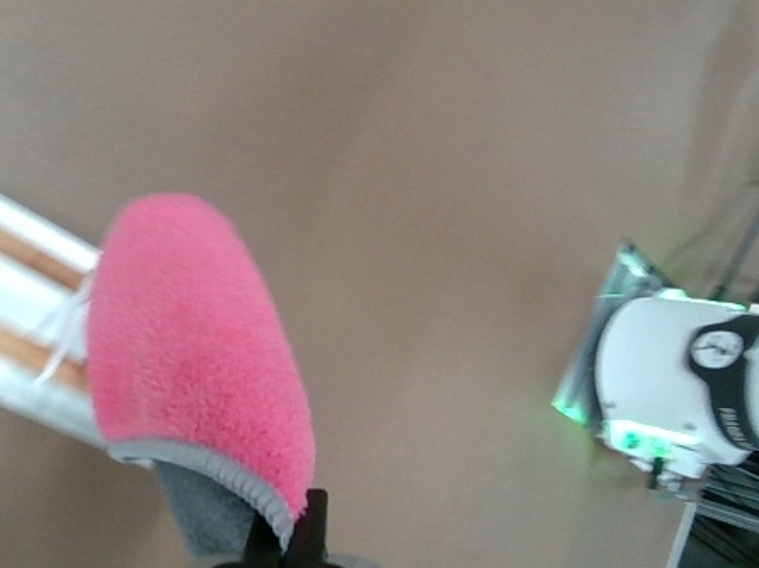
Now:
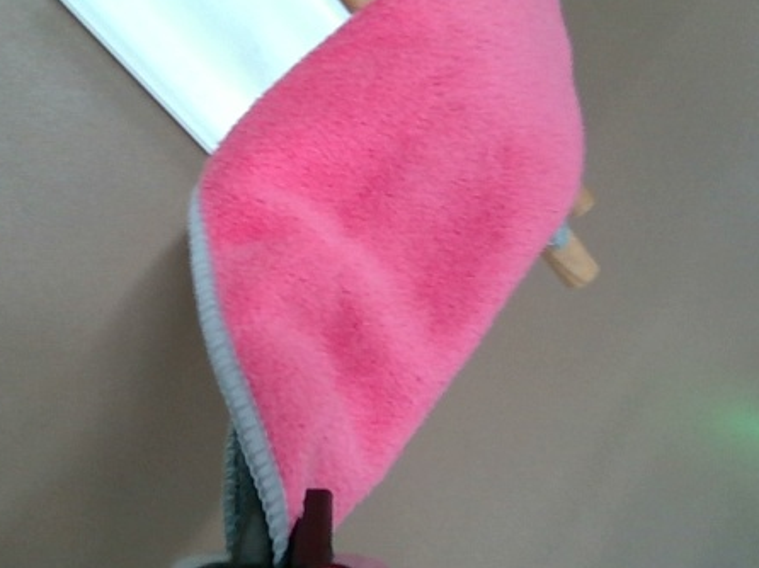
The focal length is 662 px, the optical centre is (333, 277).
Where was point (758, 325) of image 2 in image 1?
[528, 344]
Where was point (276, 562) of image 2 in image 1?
on the gripper
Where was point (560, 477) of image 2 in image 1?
[366, 524]
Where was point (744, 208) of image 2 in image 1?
[495, 255]
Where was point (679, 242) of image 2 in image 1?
[437, 305]
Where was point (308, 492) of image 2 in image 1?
on the gripper
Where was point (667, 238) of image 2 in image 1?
[425, 306]
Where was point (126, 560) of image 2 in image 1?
out of view
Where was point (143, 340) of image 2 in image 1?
out of view
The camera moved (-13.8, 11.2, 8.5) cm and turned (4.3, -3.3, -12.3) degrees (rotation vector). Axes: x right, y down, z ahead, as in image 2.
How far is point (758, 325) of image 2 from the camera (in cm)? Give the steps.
Same point in image 1: (528, 344)
Lens distortion: small
Without the rotation = (528, 344) rotated by (-4.3, 3.3, 12.3) degrees = (548, 442)
Parallax in x = 548 − 758 = -210 px
Pixels from centre = 548 − 333 = 215 px
Depth = (focal length × move right − pixels from centre × move ahead) ÷ parallax = (662 × (-13.8) − 215 × 8.5) ÷ (-210) = (-9135.6 − 1827.5) ÷ (-210) = -10963.1 ÷ (-210) = 52.2 cm
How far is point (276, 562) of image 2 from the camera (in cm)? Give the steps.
Same point in image 1: it moves with the camera, so can't triangulate
Estimated depth ≈ 13.3 cm
